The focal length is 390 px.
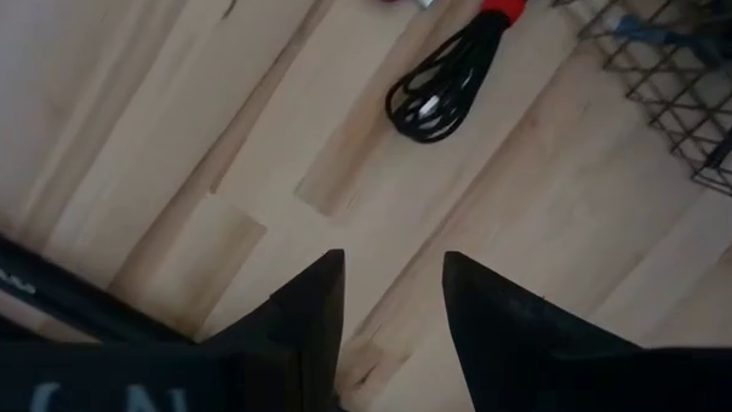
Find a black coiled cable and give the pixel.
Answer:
(441,86)

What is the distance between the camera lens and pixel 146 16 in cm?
22.7

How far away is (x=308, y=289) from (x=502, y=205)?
21.3 cm

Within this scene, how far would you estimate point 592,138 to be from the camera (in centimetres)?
25.6

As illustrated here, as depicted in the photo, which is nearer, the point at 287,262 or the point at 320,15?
the point at 320,15

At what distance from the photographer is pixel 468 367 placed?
0.089 metres

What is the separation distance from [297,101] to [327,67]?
0.028 metres

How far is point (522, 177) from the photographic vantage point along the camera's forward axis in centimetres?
26.1

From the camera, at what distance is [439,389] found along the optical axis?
0.299m

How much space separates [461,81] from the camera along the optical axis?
0.223 m

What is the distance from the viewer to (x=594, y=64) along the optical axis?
0.802ft

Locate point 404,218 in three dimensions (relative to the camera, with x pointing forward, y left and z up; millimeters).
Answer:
(264, -26, -9)

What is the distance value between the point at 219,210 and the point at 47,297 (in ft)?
0.400

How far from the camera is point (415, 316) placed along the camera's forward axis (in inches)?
11.14

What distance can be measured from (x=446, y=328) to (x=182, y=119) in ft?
0.752

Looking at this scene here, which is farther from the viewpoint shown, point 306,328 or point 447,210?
point 447,210

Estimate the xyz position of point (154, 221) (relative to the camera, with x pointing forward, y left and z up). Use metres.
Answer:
(0.257, 0.140, -0.010)
